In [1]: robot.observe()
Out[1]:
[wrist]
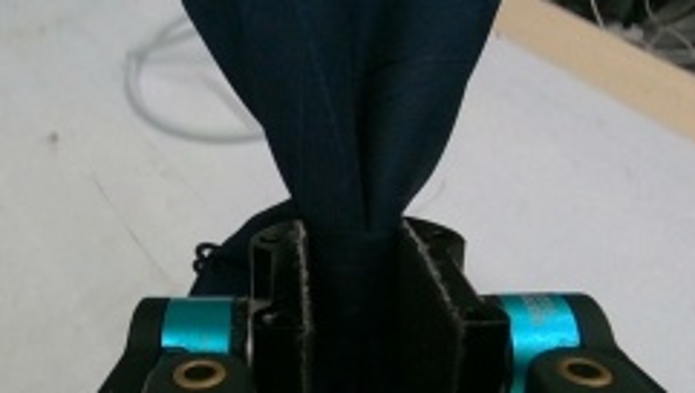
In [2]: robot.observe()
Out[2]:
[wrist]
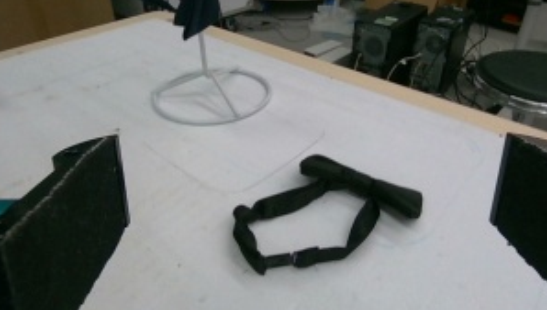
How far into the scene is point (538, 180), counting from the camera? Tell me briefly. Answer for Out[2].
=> Point (538, 180) lies at roughly 8.2cm from the camera.
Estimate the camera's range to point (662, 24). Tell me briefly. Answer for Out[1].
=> Judging by eye, point (662, 24) is 151.5cm from the camera.
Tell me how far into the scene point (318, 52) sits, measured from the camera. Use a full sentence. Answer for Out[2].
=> Seen from the camera, point (318, 52) lies at a depth of 185.5cm.
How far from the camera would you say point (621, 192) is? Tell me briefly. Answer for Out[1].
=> Point (621, 192) has a depth from the camera of 30.0cm.
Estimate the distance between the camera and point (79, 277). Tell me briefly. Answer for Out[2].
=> In camera coordinates, point (79, 277) has a depth of 7.1cm.
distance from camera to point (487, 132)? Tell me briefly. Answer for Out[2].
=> Along the camera's viewing axis, point (487, 132) is 39.5cm out.
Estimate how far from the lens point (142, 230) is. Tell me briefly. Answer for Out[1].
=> The estimated depth of point (142, 230) from the camera is 28.9cm.
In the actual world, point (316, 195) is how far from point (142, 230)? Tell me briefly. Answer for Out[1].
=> The distance of point (316, 195) from point (142, 230) is about 21.1cm.
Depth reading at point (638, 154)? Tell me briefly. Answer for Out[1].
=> In camera coordinates, point (638, 154) has a depth of 31.7cm.
